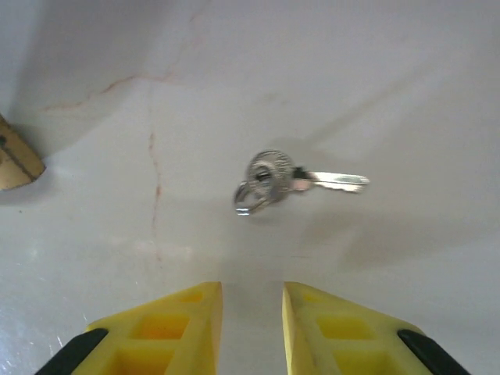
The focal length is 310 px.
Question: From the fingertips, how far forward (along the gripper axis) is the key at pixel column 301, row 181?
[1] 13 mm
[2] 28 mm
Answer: 1

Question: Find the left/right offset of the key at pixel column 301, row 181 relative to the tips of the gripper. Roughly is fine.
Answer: right: 14 mm

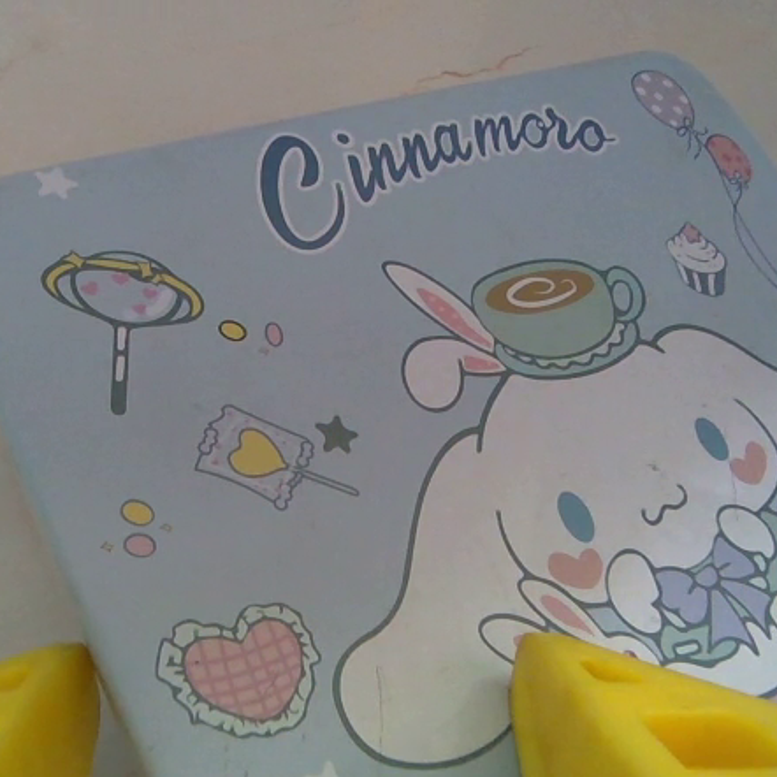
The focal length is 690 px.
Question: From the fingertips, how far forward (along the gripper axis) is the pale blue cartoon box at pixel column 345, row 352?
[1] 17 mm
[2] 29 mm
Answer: 2

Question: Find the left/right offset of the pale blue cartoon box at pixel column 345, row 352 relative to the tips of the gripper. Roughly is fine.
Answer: right: 6 mm

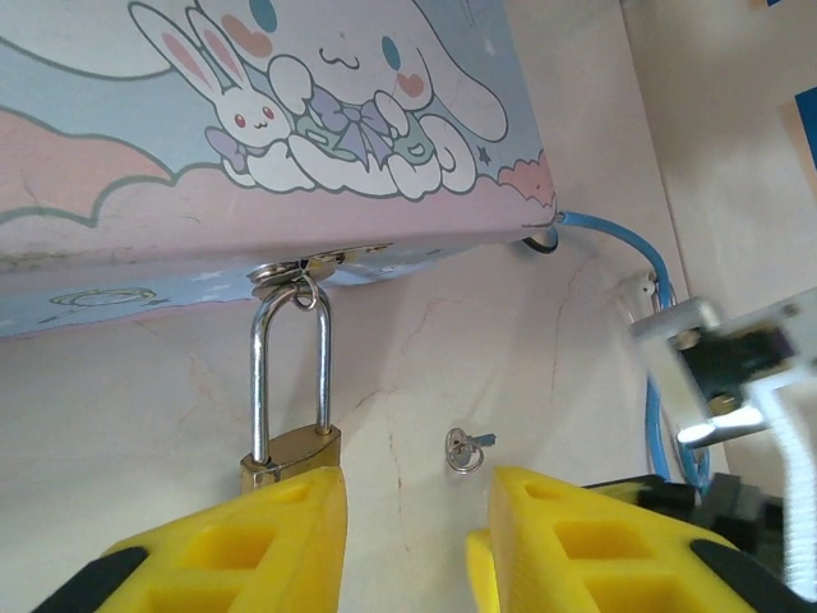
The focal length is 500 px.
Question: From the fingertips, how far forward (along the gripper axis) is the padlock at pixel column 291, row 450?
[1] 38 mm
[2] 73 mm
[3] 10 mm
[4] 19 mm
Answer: 1

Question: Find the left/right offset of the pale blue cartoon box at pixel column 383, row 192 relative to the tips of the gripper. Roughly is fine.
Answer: left: 7 mm

